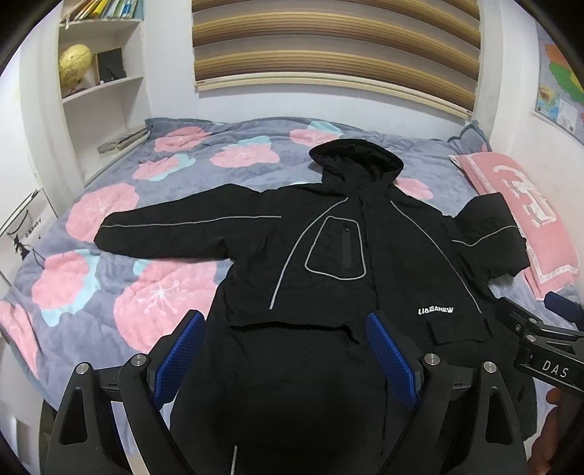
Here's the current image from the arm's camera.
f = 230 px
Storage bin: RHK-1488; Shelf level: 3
Prompt: At what distance from the camera does the grey quilt at 153,292 appear in millimetres? Roughly is fine.
Response: 347 millimetres

Prompt: Camera distance of the point at 348,393 in millimetres? Roughly is fine.
Response: 230 millimetres

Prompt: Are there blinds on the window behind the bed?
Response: Yes, there are.

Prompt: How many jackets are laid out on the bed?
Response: One jacket.

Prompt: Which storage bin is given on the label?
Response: The storage bin given is RHK-1488.

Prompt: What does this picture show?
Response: A black jacket is spread out on a bed with grey and pink floral bedding, with black and blue gripper parts in the foreground.

